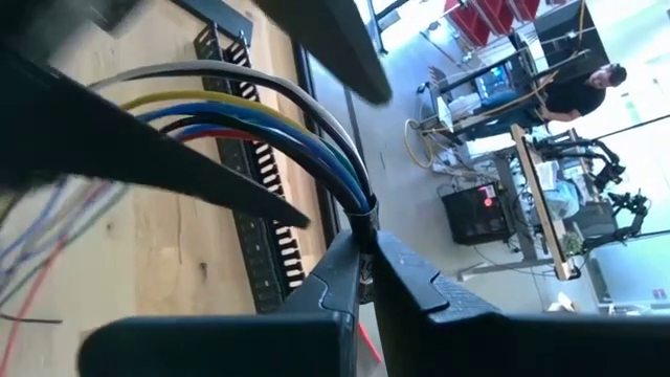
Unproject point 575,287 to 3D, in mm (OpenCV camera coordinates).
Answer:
(3251, 1326, 4500)

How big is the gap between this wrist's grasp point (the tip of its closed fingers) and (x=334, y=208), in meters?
0.434

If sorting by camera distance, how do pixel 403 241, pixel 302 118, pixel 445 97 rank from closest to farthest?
1. pixel 302 118
2. pixel 403 241
3. pixel 445 97

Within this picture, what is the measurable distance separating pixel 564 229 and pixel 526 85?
1244mm

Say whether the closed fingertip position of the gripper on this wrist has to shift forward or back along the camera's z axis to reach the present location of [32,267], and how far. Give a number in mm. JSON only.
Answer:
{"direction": "forward", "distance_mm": 163}

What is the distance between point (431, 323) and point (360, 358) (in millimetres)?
473

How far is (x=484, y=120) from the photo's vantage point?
126.81 inches

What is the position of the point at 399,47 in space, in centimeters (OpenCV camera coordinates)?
(67.4, -144.6, 345.2)

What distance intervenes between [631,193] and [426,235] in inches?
70.01

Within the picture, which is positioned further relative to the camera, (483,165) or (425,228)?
(483,165)

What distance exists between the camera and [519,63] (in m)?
2.896

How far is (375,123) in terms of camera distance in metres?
2.681

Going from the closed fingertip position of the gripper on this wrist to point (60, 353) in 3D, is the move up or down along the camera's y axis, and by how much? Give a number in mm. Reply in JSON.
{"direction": "down", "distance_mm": 114}

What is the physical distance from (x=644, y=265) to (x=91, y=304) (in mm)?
5129

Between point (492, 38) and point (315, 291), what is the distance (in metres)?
5.478

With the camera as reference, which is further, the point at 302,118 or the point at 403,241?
the point at 403,241

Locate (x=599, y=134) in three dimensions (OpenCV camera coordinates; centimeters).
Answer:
(242.5, -49.5, 305.1)

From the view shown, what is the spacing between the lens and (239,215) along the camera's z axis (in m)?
0.420

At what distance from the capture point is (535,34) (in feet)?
9.296

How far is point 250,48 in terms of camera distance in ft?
1.745

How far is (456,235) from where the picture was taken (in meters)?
3.127

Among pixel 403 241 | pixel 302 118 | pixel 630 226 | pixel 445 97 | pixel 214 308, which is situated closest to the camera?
pixel 214 308

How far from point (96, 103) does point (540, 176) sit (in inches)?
124.30

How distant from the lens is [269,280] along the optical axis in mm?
405

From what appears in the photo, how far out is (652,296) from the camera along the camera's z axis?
3703mm

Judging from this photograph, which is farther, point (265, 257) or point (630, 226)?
point (630, 226)

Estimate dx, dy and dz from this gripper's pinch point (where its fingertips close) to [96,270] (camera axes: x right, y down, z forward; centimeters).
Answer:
(-22.5, 5.6, 19.4)
